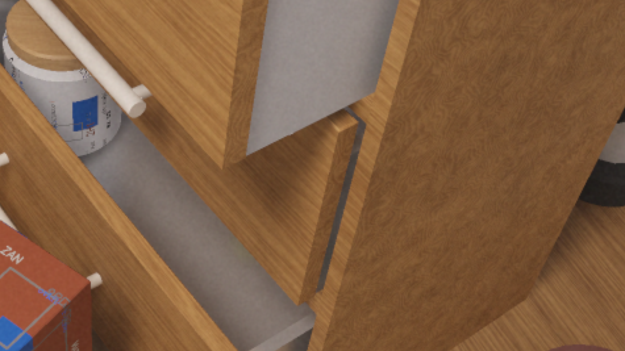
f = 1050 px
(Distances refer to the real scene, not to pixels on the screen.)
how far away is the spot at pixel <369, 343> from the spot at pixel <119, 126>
30.3 cm.
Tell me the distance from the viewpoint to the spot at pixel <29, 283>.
53.2 cm.
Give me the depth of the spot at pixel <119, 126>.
83.3 cm.
